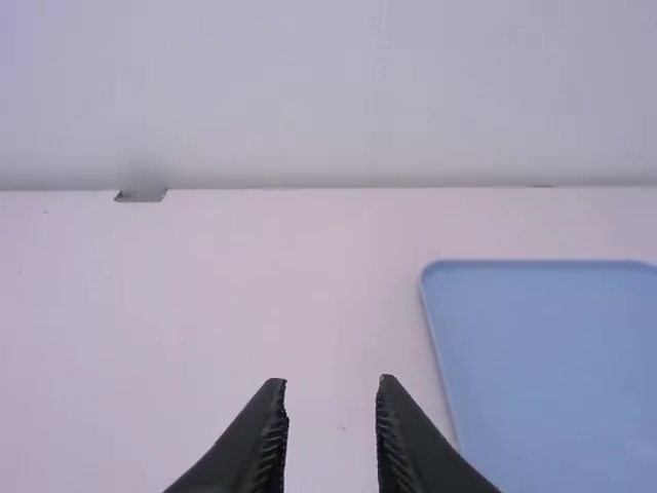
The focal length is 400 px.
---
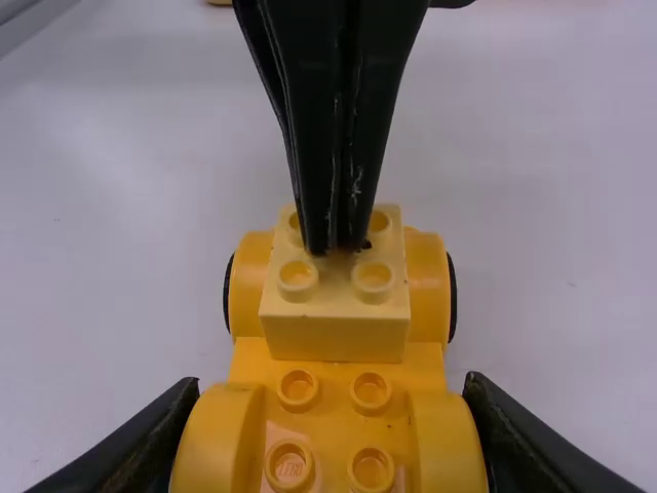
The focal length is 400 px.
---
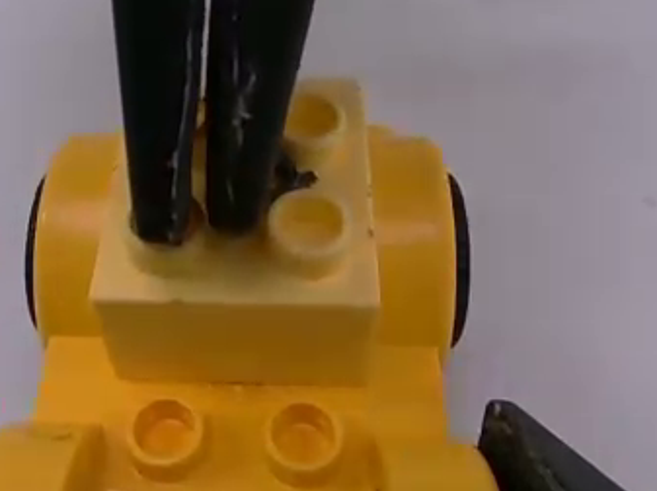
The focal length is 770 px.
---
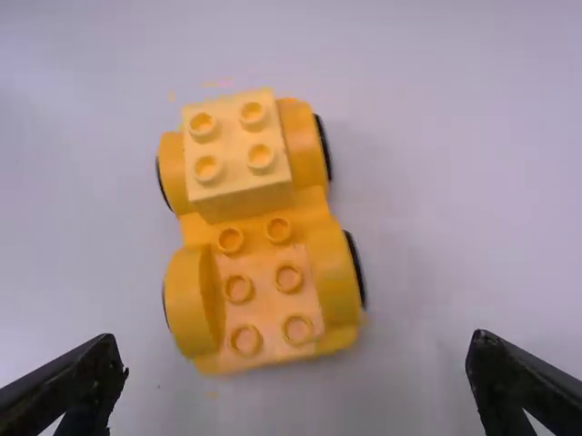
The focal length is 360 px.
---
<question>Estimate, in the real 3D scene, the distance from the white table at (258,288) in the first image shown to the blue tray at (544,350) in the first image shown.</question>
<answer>roughly 276 mm</answer>
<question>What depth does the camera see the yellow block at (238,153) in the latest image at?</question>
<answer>Maybe 109 mm.</answer>
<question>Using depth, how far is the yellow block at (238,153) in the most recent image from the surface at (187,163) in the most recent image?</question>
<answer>It comes to 16 mm.</answer>
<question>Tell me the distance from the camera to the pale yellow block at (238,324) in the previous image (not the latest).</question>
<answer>It's about 86 mm away.</answer>
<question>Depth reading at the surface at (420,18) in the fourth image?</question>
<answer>I'd say 173 mm.</answer>
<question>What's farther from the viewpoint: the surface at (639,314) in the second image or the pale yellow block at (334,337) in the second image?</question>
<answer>The surface at (639,314) in the second image is further.</answer>
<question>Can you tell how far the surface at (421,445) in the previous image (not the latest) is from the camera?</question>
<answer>Close to 86 mm.</answer>
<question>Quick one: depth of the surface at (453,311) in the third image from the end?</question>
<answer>Roughly 106 mm.</answer>
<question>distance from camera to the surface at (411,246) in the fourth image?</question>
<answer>Around 132 mm.</answer>
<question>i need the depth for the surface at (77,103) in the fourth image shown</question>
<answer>Close to 178 mm.</answer>
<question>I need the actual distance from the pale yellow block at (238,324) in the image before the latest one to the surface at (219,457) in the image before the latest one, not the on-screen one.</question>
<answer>Best guess: 16 mm.</answer>
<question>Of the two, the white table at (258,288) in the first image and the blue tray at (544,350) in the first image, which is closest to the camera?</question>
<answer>Closer: the blue tray</answer>
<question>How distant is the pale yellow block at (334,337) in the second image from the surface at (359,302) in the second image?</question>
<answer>Somewhere around 10 mm.</answer>
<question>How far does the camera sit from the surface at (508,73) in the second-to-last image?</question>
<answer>Roughly 168 mm from the viewpoint.</answer>
